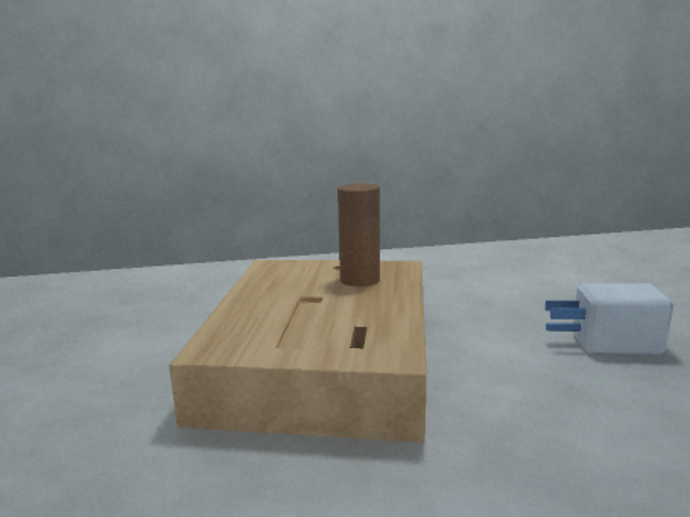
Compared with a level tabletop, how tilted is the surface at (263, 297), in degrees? 0°
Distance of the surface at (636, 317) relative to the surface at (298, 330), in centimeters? 18.4 cm
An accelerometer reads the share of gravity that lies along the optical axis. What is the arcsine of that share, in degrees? 17°
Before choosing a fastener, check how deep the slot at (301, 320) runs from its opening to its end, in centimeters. 0.3 cm
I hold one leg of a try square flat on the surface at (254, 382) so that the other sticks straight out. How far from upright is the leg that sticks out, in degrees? 90°
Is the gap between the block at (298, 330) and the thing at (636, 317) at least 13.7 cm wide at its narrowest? Nope
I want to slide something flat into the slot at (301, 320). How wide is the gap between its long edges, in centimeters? 1.4 cm
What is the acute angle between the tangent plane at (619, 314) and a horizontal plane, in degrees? 88°
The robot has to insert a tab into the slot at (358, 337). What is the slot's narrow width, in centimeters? 0.7 cm
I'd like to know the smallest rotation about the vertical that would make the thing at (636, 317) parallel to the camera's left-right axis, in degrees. 4°
